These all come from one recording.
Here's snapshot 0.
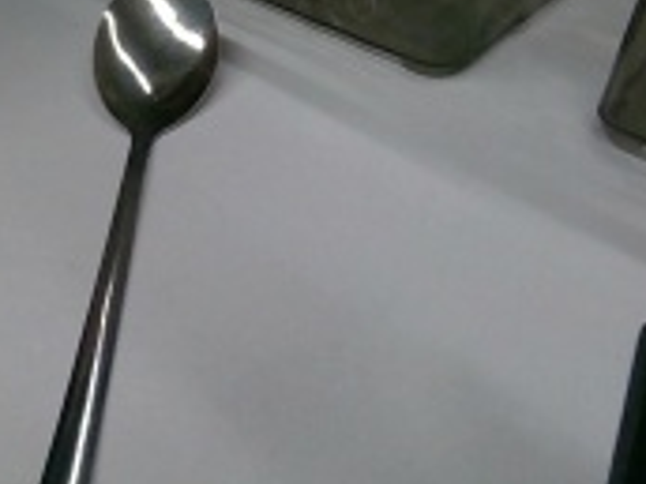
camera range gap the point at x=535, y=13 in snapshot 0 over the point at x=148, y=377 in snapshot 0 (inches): 3.9
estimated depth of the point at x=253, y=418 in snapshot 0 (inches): 6.2
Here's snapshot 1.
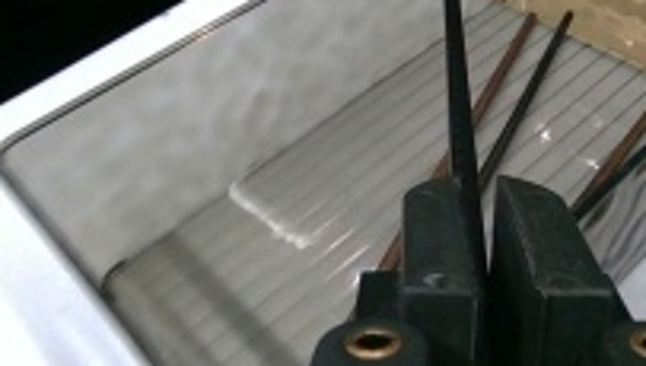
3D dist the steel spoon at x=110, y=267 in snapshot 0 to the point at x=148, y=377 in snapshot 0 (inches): 1.3
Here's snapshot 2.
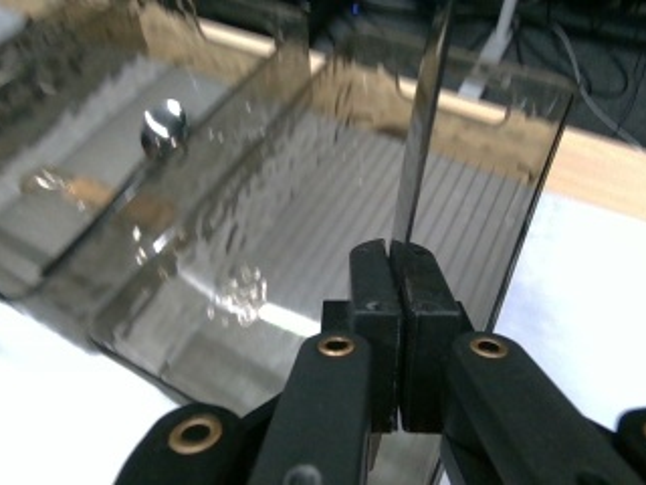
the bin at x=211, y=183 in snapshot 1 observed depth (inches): 11.8
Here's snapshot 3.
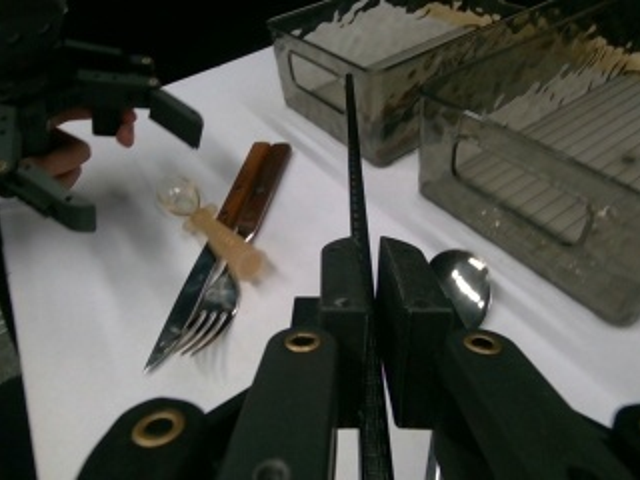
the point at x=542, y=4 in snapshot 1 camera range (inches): 13.6
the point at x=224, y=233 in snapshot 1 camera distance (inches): 11.5
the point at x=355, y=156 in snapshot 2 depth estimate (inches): 13.2
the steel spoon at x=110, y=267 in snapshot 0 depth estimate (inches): 7.2
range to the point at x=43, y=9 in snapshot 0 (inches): 10.5
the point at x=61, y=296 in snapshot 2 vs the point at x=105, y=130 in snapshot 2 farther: point at x=105, y=130 in snapshot 2
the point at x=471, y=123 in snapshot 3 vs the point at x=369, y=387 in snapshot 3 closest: point at x=369, y=387 in snapshot 3
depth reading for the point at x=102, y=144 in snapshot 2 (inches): 14.4
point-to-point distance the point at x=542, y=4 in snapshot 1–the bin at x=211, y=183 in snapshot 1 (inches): 7.4
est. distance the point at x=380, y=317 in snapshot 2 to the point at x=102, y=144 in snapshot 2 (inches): 14.1
